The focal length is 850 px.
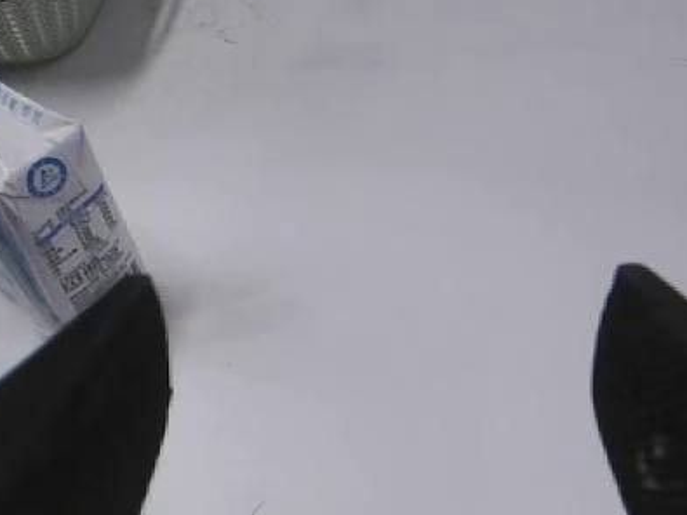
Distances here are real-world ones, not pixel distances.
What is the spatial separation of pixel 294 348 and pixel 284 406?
0.081 feet

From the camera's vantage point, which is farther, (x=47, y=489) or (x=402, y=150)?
(x=402, y=150)

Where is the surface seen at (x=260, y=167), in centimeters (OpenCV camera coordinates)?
(-4.0, -4.3, 40.9)

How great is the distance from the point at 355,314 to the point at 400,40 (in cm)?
16.8

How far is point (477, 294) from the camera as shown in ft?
1.22

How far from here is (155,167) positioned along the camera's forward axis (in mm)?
410

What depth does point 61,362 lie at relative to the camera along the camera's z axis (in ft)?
0.31

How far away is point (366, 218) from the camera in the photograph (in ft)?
1.29

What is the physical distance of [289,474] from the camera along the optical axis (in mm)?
332

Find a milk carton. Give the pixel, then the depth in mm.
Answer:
[11, 204], 282 mm

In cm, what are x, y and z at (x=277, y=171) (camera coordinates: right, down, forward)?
(-3.2, -4.1, 40.7)

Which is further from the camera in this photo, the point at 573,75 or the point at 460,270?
the point at 573,75

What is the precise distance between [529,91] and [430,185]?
83mm

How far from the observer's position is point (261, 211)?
15.57 inches

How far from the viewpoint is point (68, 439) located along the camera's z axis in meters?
0.09

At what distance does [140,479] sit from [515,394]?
0.25m

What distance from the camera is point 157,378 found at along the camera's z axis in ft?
0.39

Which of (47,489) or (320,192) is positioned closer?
(47,489)
